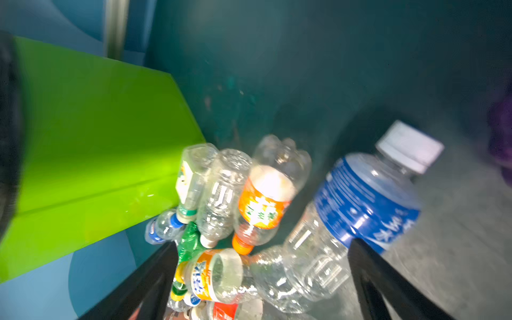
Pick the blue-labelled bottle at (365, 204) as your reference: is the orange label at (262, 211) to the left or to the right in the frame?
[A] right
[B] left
B
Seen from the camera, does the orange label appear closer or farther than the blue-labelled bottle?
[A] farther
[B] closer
A
